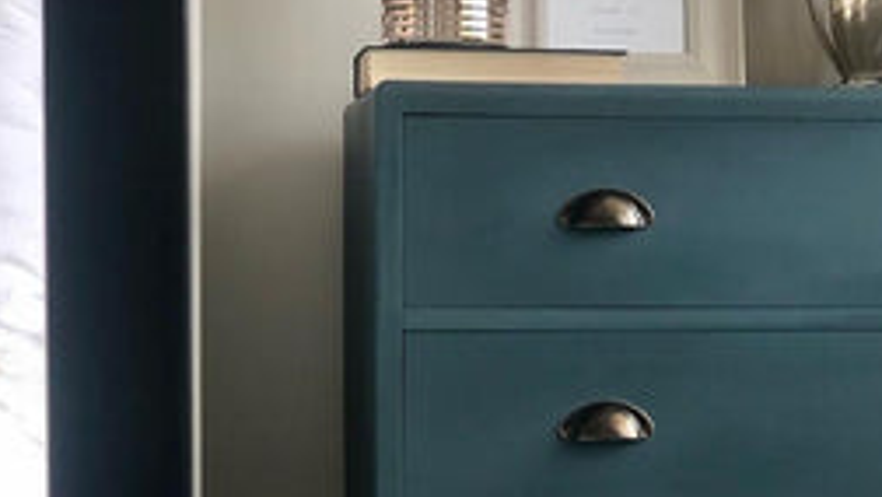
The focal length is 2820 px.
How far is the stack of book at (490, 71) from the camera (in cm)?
271.3
